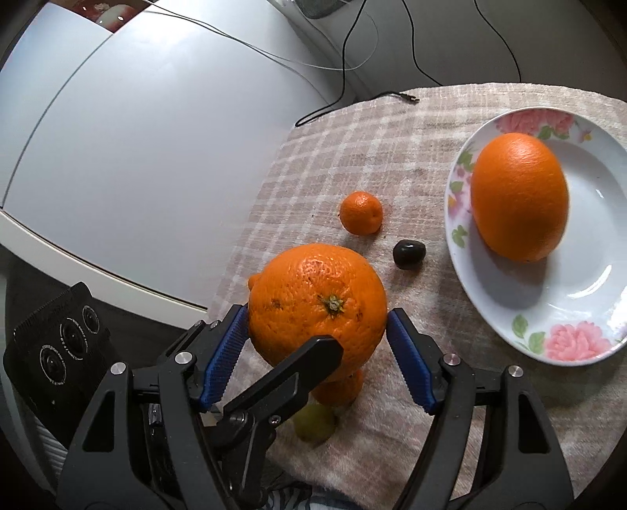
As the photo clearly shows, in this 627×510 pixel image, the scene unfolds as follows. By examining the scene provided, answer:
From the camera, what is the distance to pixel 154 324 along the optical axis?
324mm

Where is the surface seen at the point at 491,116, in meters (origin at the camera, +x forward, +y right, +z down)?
(0.161, 0.171, -0.127)

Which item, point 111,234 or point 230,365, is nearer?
point 230,365

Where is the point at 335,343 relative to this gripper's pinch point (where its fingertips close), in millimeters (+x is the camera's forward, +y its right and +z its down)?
(-42, 7, 0)

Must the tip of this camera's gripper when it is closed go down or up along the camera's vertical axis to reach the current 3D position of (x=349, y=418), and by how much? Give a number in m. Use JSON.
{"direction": "down", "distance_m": 0.090}

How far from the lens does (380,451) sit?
119 mm

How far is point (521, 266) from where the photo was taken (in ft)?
0.36

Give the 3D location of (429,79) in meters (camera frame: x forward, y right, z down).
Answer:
(0.409, 0.263, -0.385)

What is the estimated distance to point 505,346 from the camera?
103 mm

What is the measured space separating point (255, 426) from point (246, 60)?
0.51 metres

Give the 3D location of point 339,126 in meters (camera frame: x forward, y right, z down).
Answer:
(0.307, 0.035, -0.170)

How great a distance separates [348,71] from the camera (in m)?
0.48

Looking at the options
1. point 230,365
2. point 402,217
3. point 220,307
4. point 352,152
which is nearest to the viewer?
point 230,365

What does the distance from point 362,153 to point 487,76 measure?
41.4cm

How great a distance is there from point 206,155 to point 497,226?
376mm

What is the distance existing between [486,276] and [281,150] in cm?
36.8

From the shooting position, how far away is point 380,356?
0.16 m

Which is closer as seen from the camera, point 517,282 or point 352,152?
point 517,282

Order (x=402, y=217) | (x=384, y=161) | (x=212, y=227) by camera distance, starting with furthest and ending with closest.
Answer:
1. (x=212, y=227)
2. (x=384, y=161)
3. (x=402, y=217)

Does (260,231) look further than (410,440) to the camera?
Yes

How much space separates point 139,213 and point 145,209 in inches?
0.47

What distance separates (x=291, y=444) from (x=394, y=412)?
102 mm

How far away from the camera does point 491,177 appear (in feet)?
0.31

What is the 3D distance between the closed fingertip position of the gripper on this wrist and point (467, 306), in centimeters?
9.9

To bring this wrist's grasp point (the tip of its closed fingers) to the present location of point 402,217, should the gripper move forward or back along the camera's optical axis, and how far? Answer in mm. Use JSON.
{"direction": "forward", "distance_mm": 65}

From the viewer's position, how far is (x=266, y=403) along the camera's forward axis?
0.243 ft

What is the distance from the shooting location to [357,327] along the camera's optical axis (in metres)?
0.10
